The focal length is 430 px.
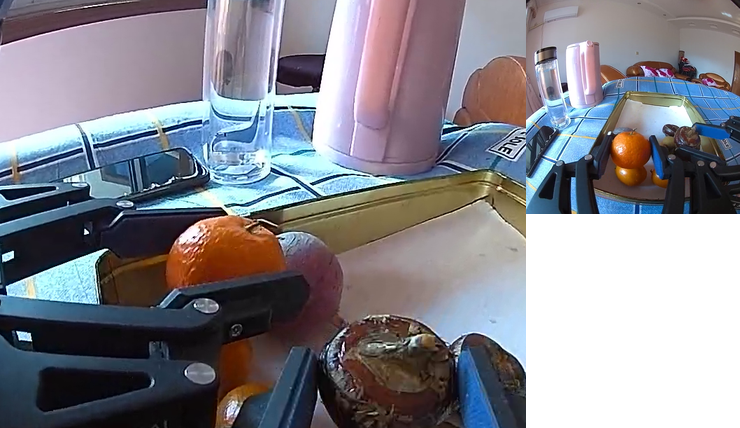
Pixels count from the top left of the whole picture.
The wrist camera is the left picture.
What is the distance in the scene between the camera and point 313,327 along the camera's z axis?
7.71 inches

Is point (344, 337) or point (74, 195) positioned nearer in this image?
point (344, 337)

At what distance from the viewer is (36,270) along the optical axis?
145mm

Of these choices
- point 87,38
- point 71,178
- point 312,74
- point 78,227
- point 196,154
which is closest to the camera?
point 78,227

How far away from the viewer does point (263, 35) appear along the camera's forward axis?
0.33 m

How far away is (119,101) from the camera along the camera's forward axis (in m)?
1.52

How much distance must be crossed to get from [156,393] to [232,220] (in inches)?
3.46

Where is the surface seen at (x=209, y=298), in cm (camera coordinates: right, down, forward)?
(-1.6, 2.4, 12.3)

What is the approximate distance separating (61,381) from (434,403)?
0.301 ft

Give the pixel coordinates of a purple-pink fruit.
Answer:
[313,272]

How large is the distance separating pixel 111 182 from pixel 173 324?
28.7 cm

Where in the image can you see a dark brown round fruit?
(388, 389)

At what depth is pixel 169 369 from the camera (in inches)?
3.56

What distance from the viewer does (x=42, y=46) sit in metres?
1.15

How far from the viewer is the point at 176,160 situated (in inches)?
15.62

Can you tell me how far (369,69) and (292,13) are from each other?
2.31m

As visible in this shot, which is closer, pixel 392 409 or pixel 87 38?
pixel 392 409

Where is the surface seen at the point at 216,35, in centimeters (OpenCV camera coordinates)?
(-4.5, -14.4, 33.3)

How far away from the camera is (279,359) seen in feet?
0.62
